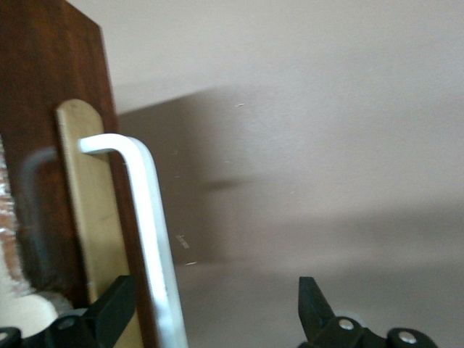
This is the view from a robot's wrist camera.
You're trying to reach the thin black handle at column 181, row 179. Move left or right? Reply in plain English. I can't see the thin black handle here.
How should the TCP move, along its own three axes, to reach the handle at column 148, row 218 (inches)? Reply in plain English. Relative to the jaws and in their own frame, the handle at column 148, row 218 is 1.2 inches left, 1.7 inches up and 0.9 inches back.
